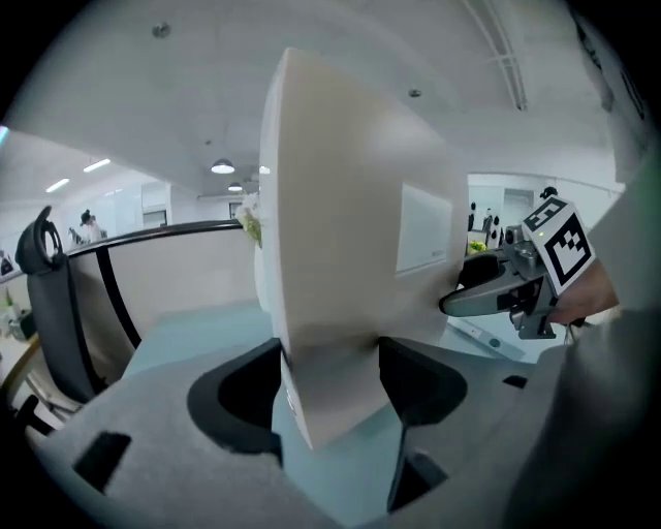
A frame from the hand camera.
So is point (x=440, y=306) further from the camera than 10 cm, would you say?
Yes.
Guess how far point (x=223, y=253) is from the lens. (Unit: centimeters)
It's about 40.6 cm away.
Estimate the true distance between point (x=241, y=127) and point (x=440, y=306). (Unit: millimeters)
About 4685 mm.
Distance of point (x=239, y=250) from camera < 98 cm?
Yes.
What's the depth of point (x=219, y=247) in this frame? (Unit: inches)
It's 15.6 in away.
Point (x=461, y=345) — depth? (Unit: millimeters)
Estimated at 278 mm.
